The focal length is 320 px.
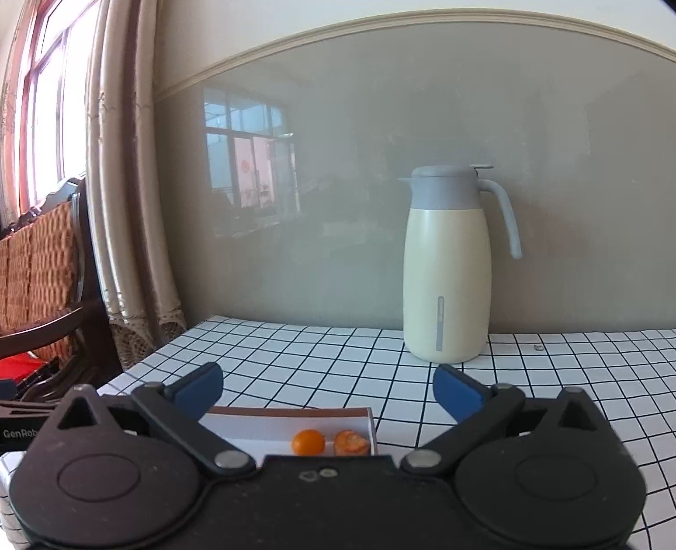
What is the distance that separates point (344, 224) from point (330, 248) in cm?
5.0

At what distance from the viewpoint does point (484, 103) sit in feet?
1.430

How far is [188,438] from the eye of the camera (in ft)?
0.195

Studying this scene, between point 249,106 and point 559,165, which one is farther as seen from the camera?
point 249,106

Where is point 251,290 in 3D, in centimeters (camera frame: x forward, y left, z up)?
(65.8, 17.8, -3.1)

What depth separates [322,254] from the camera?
58.9 centimetres

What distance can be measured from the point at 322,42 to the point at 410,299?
481mm

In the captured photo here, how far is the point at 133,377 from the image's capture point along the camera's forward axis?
0.436m

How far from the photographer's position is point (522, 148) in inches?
17.11

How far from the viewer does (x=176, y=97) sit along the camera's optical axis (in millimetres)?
611

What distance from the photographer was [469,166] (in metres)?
0.389

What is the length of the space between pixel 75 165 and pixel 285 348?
1.249 meters

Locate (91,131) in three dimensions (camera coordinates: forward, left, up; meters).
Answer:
(0.527, 0.553, 0.335)

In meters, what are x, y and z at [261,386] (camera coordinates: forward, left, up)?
(0.420, 0.104, -0.152)

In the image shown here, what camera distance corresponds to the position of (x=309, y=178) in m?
0.563

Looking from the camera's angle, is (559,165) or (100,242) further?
(100,242)

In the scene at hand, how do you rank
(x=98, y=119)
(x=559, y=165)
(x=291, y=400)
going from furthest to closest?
1. (x=98, y=119)
2. (x=559, y=165)
3. (x=291, y=400)

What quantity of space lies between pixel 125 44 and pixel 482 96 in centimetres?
77.5

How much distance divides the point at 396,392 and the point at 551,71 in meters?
0.566

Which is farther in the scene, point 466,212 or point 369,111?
point 369,111

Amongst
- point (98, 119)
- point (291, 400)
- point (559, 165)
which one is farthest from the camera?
point (98, 119)

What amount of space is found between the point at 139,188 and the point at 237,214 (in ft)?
0.775

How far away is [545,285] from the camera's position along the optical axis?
471mm
